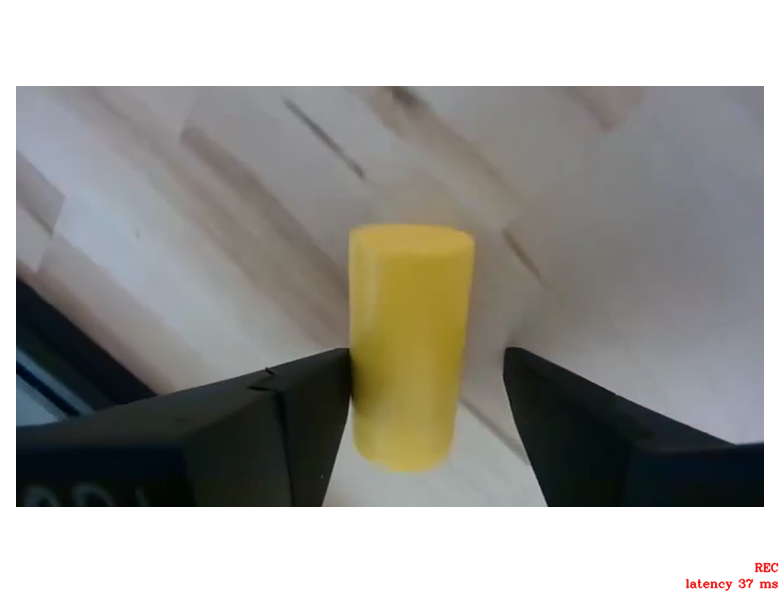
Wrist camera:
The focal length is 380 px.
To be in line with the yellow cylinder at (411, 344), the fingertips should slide 0.006 m to the left.
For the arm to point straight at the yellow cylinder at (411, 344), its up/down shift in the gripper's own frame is 0.013 m up.
